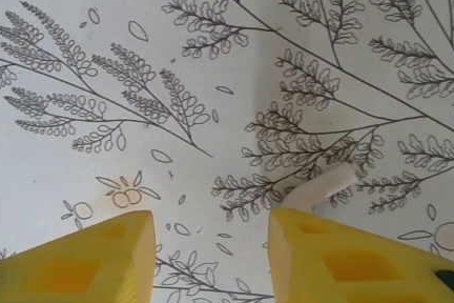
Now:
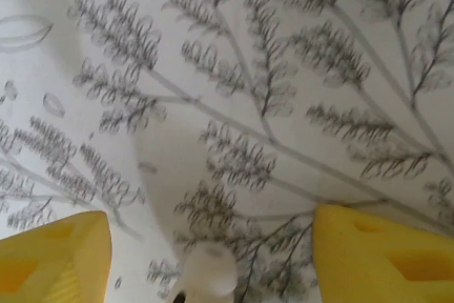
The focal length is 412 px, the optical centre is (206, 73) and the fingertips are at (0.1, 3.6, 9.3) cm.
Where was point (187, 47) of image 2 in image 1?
out of view
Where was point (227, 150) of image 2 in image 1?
[298, 75]
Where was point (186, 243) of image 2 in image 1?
[253, 158]
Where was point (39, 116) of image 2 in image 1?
[120, 42]
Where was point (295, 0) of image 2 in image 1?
out of view
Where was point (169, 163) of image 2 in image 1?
[245, 86]
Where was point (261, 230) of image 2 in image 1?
[321, 144]
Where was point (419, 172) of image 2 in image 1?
[451, 92]
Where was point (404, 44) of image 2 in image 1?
out of view
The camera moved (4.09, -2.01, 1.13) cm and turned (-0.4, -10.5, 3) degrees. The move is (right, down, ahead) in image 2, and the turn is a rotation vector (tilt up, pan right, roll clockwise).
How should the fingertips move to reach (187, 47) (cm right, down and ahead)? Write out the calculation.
Match in image 1: out of view, so can't triangulate
Depth: about 9.4 cm
Right of the camera = (x - centre x) * depth / focal length = (187 - 206) * 9.4 / 412 = -0.4 cm
Down from the camera = (y - centre y) * depth / focal length = (47 - 73) * 9.4 / 412 = -0.6 cm
From the fingertips = (right, down, depth) - fingertips = (-0.4, -0.6, 9.4) - (0.1, 3.6, 9.3) = (-0.5, -4.2, 0.1) cm
Between the fingers? no
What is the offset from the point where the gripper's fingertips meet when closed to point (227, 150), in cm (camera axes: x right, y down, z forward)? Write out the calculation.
Match in image 1: (298, 75)
Lens distortion: small
With the camera's turn undone = (298, 75) rotated by (0.4, 10.5, -3) degrees = (381, 65)
Parallax in x = 381 - 227 = 154 px
Pixels from centre = 381 - 206 = 175 px
Depth = (focal length * move right - pixels from centre * move ahead) / parallax = (412 * 4.09 - 175 * 1.13) / 154 = (1685.08 - 197.75) / 154 = 1487.33 / 154 = 9.7 cm
Right of the camera = (x - centre x) * depth / focal length = (227 - 206) * 9.7 / 412 = 0.5 cm
Down from the camera = (y - centre y) * depth / focal length = (150 - 73) * 9.7 / 412 = 1.8 cm
From the fingertips = (right, down, depth) - fingertips = (0.5, 1.8, 9.7) - (0.1, 3.6, 9.3) = (0.4, -1.8, 0.4) cm
Between the fingers? maybe
